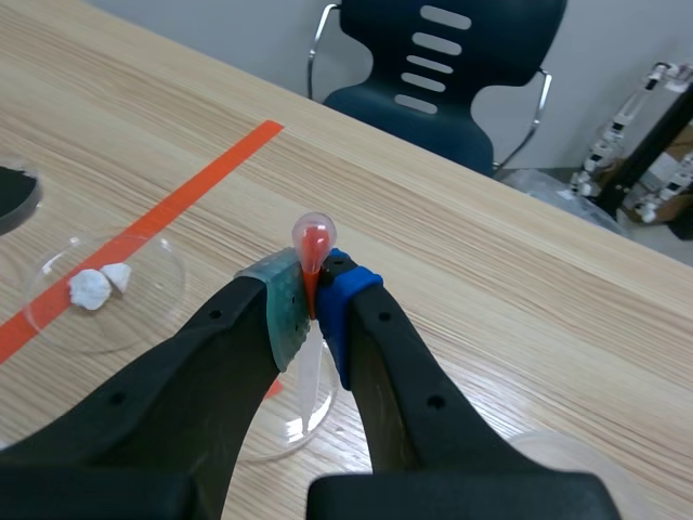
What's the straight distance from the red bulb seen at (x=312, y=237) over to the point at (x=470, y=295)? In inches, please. 10.0
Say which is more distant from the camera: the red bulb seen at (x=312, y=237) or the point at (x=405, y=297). point at (x=405, y=297)
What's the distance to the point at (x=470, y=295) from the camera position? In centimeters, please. 33.1
